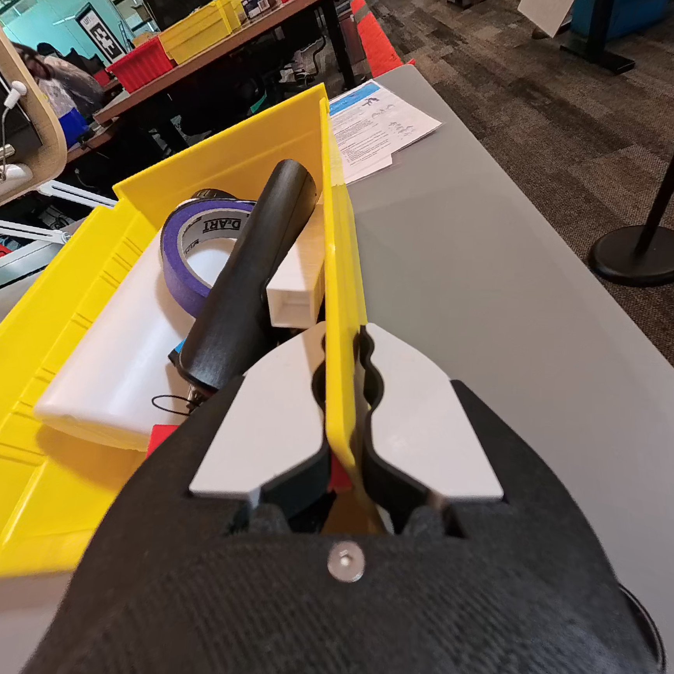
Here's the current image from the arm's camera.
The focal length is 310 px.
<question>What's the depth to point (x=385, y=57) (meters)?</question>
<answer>Roughly 2.386 m from the viewpoint.</answer>
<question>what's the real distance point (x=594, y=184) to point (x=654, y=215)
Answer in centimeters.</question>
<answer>Roughly 43.7 cm in a straight line.</answer>
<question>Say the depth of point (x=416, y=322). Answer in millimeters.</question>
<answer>That's 208 mm.</answer>
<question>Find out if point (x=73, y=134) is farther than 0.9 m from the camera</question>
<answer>Yes</answer>
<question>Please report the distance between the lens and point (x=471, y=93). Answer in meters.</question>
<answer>Somewhere near 1.968 m.</answer>
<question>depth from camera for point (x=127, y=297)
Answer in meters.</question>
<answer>Close to 0.195 m.</answer>
